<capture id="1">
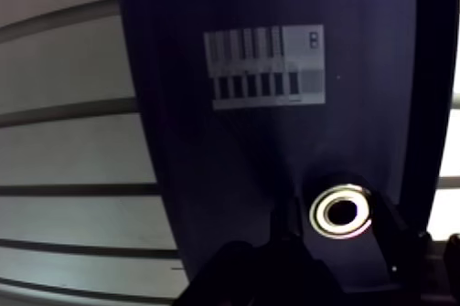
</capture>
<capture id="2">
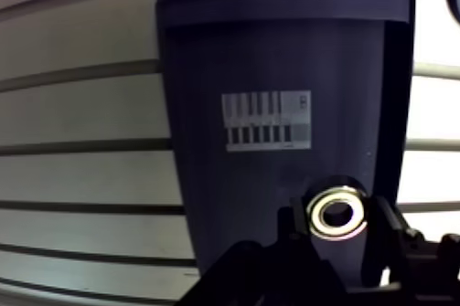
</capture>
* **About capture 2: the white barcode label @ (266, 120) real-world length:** 5.1 centimeters
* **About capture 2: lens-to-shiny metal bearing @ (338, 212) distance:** 18.2 centimeters
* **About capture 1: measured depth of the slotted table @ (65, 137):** 16.8 centimeters
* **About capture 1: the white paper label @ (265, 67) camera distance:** 14.5 centimeters
